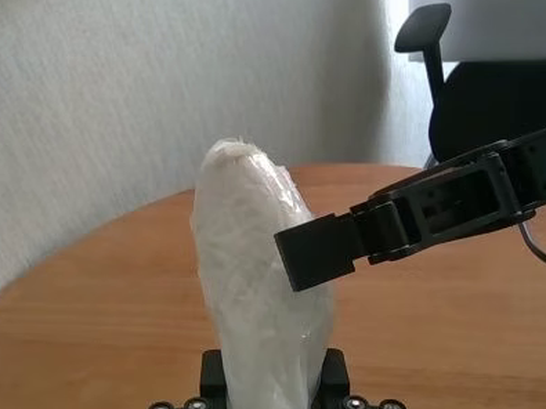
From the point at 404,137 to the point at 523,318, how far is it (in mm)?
1207

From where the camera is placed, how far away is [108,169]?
0.60 metres

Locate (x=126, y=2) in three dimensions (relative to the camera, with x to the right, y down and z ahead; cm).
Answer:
(-16.3, -22.4, 59.4)

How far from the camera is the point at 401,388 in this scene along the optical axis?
33.0cm

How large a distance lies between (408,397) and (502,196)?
0.20 meters

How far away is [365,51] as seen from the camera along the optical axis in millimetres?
1190

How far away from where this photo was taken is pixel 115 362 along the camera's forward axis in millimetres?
394

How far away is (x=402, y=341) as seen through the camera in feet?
1.17

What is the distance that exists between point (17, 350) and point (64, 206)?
0.17 m

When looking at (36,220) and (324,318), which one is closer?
(324,318)

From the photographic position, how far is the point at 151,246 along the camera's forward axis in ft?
1.64

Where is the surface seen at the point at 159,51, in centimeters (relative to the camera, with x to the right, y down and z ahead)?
(-13.7, -18.4, 65.0)

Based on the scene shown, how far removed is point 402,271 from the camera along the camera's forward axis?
0.41 meters

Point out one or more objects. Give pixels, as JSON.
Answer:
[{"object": "office chair", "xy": [425, 25]}]

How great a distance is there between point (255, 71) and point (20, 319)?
1.713 ft

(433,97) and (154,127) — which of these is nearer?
(154,127)

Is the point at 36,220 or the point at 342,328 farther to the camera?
the point at 36,220

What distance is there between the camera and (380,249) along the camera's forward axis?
0.499 feet
